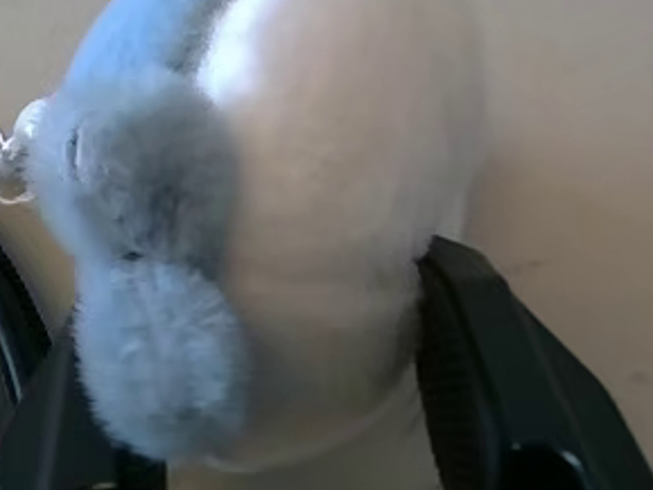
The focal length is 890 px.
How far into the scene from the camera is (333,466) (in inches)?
7.09

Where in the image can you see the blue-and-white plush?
(306, 172)

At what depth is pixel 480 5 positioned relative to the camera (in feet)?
0.730

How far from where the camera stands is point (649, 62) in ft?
0.719

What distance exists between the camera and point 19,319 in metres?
0.167

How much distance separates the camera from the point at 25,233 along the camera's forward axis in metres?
0.185

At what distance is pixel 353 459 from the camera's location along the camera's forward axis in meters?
0.181
